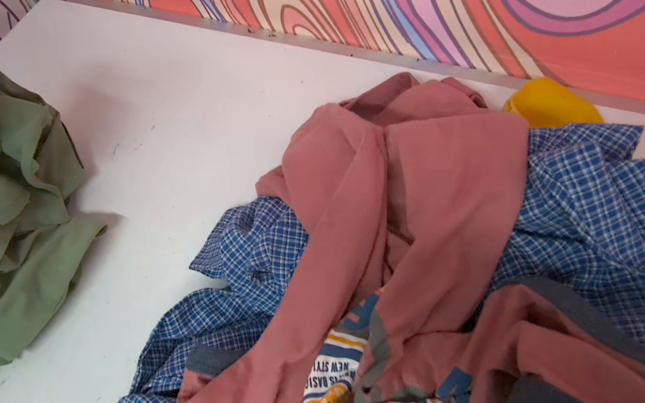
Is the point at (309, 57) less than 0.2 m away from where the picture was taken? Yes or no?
No.
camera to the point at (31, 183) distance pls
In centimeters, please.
Roughly 33.5 cm from the viewpoint.
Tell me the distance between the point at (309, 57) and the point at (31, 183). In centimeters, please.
approx 32.5 cm
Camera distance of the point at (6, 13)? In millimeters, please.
It's 609 mm away.
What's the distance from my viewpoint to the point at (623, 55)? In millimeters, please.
The depth is 420 mm.
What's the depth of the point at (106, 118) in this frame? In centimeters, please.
Roughly 46.4 cm from the viewpoint.
